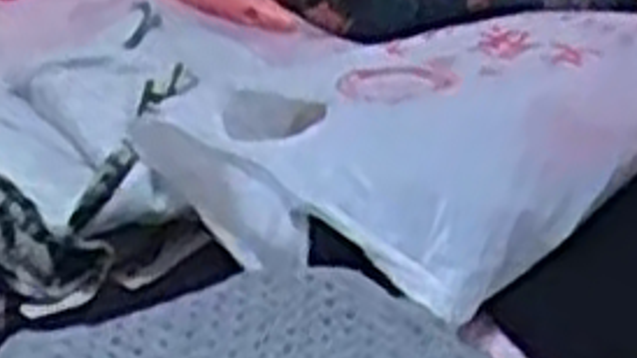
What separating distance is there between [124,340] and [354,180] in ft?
0.559

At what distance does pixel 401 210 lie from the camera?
0.772 metres

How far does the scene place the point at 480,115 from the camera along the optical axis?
848 millimetres

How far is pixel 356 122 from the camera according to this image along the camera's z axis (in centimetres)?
82.4

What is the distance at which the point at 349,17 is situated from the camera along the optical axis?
1164mm

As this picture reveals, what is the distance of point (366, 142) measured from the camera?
2.643 ft

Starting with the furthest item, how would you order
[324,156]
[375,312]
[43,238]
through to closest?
[43,238] > [324,156] > [375,312]

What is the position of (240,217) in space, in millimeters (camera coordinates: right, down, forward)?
(-43, 21, 830)

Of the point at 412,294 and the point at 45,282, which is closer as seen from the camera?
the point at 412,294

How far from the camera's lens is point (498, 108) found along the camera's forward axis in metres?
0.859

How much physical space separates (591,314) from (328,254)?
0.157 meters

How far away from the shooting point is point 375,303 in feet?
2.308

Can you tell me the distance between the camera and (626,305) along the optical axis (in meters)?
0.794

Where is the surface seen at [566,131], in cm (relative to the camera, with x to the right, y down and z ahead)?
(14.4, -2.8, 86.3)

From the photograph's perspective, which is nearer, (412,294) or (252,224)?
(412,294)

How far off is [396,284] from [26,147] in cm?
29.4

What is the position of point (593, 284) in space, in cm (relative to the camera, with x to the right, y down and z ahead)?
(14.8, 5.7, 79.6)

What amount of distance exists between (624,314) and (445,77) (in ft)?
0.628

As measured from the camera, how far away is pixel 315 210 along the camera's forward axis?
30.00 inches

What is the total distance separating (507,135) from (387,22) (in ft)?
1.060

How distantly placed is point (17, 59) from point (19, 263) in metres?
0.206

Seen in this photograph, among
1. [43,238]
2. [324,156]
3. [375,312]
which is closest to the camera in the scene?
[375,312]

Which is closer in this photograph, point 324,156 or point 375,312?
point 375,312
